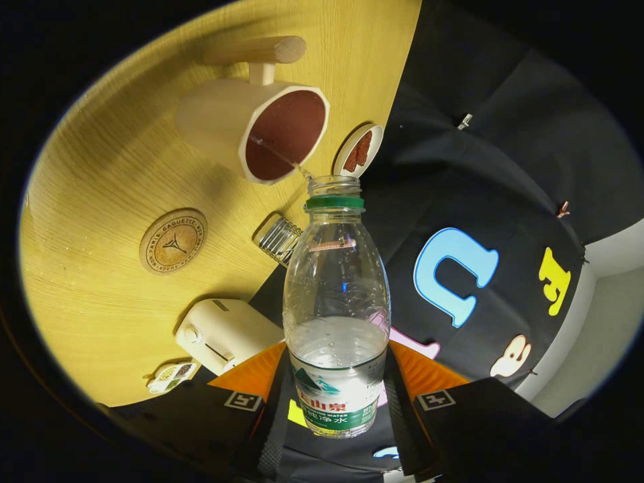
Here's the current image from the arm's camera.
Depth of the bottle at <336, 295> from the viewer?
~9.4 cm
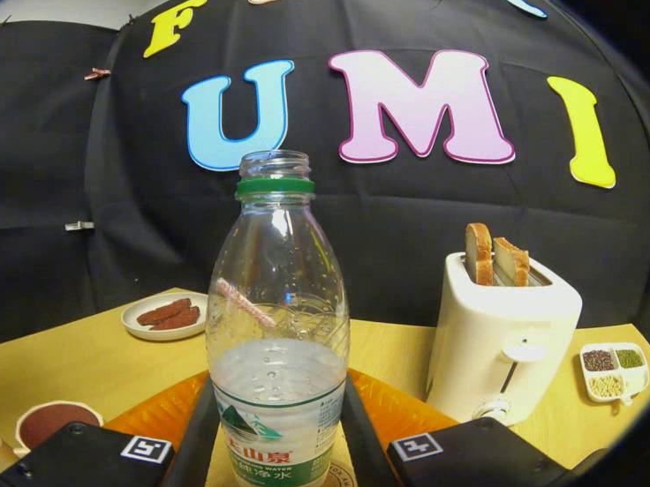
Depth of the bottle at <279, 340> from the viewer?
~9.4 cm
